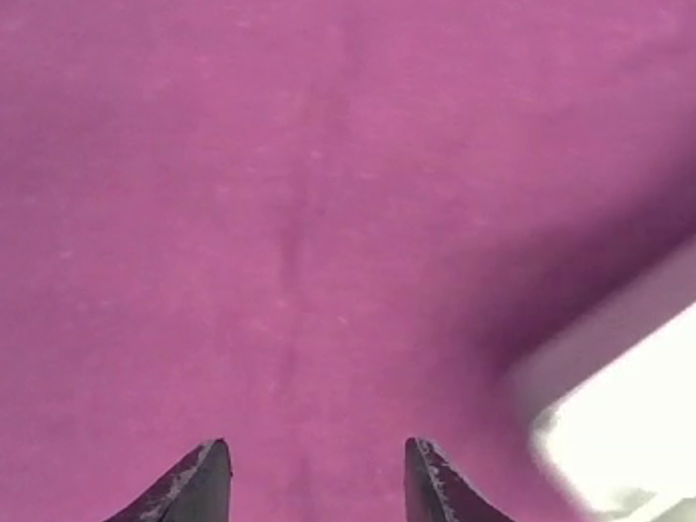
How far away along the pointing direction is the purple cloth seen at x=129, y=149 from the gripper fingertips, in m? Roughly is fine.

Counting only the direction the gripper points, the purple cloth seen at x=129, y=149 is ahead of the jaw tips by 0.13m.

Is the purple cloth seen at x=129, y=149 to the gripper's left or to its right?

To grasp the purple cloth seen at x=129, y=149, the jaws have to slide left.

